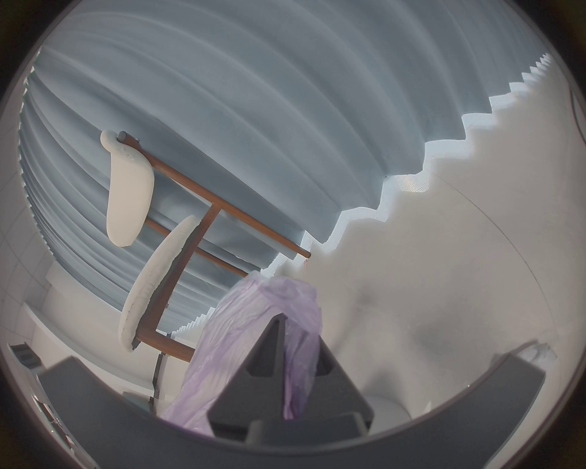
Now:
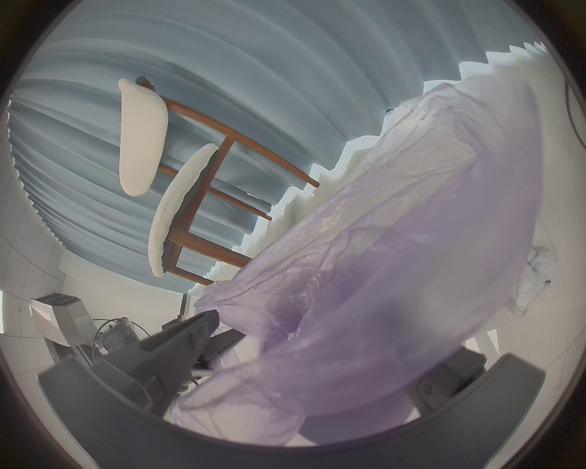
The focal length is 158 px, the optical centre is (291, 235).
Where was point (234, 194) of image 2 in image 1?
[222, 256]
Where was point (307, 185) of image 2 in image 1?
[297, 255]
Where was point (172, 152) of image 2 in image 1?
[160, 208]
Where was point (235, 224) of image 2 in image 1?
[221, 285]
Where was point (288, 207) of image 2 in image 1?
[278, 272]
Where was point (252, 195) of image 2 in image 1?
[241, 258]
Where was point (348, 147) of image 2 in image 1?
[343, 217]
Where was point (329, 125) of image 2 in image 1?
[323, 194]
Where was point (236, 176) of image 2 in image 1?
[225, 239]
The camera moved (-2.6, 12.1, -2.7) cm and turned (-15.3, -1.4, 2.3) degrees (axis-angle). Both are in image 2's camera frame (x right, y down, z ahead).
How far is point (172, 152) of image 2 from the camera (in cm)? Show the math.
In image 1: (160, 208)
Lens distortion: too large to triangulate
Depth ≈ 50.9 cm
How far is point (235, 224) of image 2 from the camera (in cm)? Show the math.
In image 1: (221, 285)
Lens distortion: too large to triangulate
Depth ≈ 87.6 cm
